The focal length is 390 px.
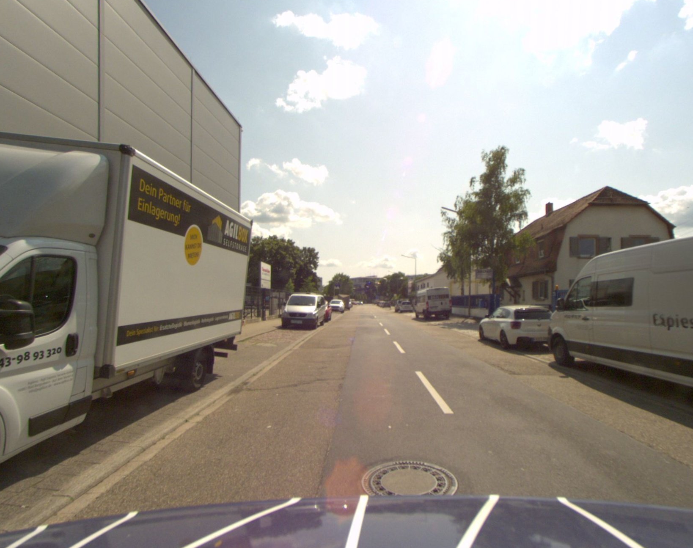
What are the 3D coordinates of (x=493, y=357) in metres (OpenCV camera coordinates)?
(4.43, 2.50, 11.08)

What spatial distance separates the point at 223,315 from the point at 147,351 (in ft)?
8.30

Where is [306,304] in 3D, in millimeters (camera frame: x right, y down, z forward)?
(-2240, 1858, 22348)

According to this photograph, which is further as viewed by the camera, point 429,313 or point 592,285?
point 429,313

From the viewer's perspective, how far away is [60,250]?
363 centimetres

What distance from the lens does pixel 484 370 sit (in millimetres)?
8935

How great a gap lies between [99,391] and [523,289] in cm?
3229

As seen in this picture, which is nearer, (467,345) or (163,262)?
(163,262)

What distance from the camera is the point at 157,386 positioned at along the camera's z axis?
582cm

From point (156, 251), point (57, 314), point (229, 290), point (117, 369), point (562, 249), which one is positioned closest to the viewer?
point (57, 314)

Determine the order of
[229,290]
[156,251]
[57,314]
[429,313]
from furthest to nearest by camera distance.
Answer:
[429,313] → [229,290] → [156,251] → [57,314]

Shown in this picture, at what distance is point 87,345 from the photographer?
3952 mm

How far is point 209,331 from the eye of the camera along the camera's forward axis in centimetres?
658

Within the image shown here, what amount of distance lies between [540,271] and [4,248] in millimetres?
29033

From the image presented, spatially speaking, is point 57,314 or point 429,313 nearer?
point 57,314

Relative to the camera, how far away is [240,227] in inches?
300

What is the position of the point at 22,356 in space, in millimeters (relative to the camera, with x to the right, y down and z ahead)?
(-2516, 656, 3099)

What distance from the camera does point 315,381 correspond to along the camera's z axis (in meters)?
7.95

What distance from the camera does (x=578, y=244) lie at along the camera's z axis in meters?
25.9

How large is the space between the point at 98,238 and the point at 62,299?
0.73 meters

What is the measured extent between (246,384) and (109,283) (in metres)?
4.44

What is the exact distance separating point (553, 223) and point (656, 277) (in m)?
26.7

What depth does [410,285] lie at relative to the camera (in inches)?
2888
